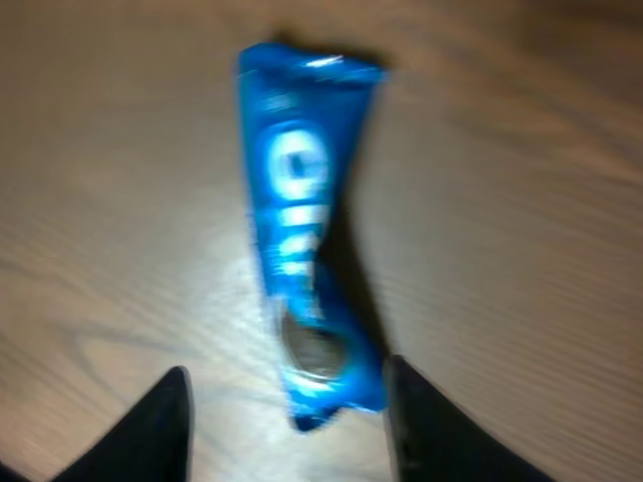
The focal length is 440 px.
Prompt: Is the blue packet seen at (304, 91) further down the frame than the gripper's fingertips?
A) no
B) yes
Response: A) no

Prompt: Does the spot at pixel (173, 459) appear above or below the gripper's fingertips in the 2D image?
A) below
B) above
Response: A) below

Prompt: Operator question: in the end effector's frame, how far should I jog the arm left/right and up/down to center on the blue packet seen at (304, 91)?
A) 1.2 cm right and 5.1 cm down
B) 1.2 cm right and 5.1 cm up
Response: B) 1.2 cm right and 5.1 cm up

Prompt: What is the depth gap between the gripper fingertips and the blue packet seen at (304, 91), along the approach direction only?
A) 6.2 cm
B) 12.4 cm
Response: B) 12.4 cm

